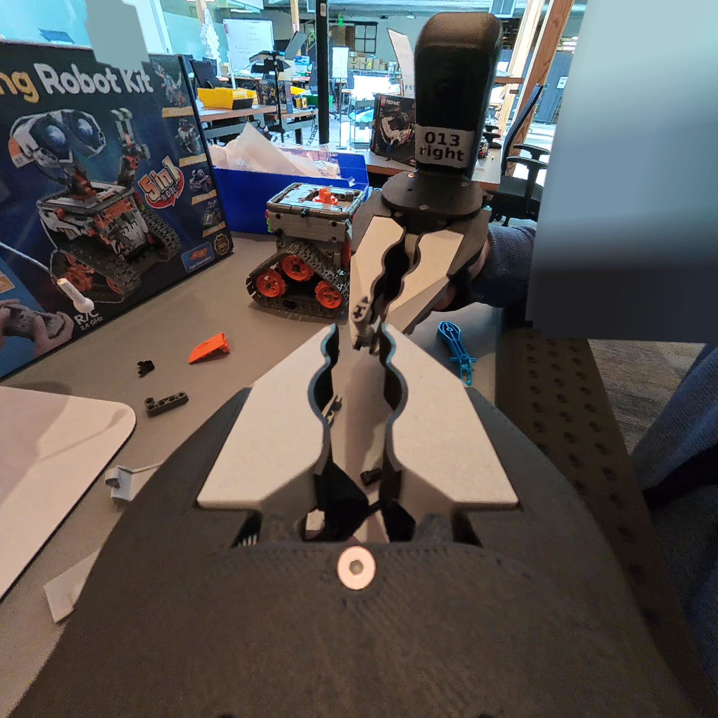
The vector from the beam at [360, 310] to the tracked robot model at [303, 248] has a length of 0.224 metres.
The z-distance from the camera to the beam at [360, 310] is 0.146 metres.
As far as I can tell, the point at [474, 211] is 0.203 metres from the camera.
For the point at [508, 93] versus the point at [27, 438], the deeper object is the point at [508, 93].
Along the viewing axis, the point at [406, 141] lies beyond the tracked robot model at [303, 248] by 1.195 metres.
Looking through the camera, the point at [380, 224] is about 0.206 metres away.
